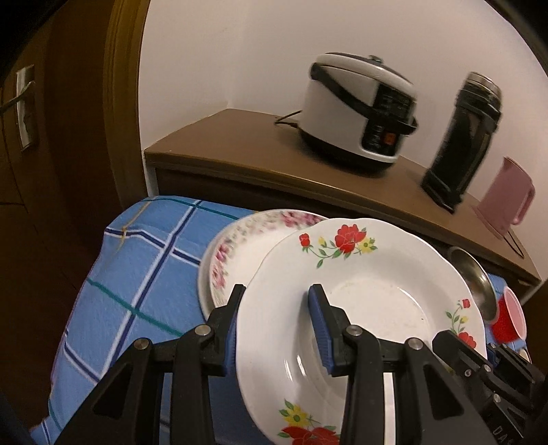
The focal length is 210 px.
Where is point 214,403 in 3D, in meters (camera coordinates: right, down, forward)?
(-0.045, 0.123, 0.113)

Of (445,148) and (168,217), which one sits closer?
(168,217)

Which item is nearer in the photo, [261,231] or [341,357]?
[341,357]

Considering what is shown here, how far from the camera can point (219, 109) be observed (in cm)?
49.7

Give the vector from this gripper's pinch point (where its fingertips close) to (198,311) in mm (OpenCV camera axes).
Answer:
(-67, 31, 35)

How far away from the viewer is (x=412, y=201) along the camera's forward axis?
31.4 cm

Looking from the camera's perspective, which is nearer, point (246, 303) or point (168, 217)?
point (246, 303)

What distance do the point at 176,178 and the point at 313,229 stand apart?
0.876 ft

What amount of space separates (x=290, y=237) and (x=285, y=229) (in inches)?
4.07

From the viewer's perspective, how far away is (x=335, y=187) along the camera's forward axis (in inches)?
10.94

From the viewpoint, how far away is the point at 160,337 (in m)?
0.14

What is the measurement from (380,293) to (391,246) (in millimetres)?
38

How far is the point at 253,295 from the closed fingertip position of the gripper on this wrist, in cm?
3.5

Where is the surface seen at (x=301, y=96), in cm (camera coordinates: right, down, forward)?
(7.4, -40.6, 51.6)

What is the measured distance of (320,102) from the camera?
286 mm

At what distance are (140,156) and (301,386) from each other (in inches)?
13.34

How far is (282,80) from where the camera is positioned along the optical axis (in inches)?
19.24

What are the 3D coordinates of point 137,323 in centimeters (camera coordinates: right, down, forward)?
(-11.9, 7.6, 14.0)

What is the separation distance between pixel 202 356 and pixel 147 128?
33.4 cm

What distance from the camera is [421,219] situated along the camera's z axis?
280mm

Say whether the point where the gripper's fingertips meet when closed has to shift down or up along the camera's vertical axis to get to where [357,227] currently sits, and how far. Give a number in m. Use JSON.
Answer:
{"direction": "up", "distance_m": 0.040}

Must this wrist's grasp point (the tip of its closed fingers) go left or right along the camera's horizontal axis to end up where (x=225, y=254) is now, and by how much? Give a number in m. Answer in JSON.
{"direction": "left", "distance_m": 0.045}

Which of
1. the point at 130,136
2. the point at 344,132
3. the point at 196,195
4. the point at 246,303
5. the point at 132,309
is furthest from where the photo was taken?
the point at 196,195

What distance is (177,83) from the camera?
10.76 inches

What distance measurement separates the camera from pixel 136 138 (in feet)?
0.76

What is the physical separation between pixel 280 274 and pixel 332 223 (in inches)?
2.17

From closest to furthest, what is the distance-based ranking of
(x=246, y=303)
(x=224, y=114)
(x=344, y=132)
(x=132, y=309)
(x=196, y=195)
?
(x=246, y=303) → (x=132, y=309) → (x=344, y=132) → (x=196, y=195) → (x=224, y=114)
